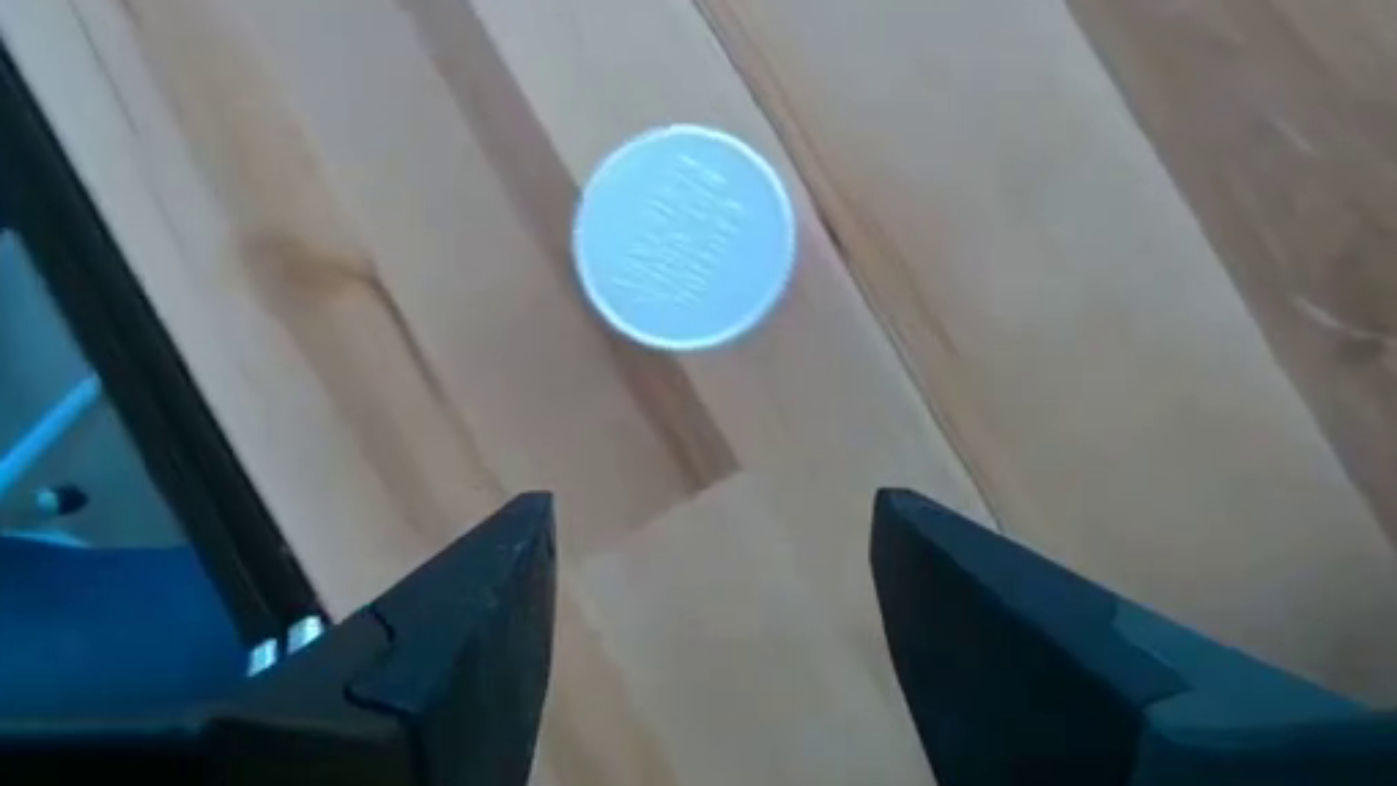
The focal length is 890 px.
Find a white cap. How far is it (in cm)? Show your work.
Position in the image: (686, 231)
Opposite edges: (573, 238), (795, 238)
Span in the image = 795 − 573 = 222 px
Real span ≈ 2.7 cm
Distance = focal length × real span / span in the image = 890 × 2.7 / 222 = 10.8 cm
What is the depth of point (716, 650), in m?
0.177
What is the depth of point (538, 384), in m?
0.178
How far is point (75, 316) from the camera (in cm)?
19.8
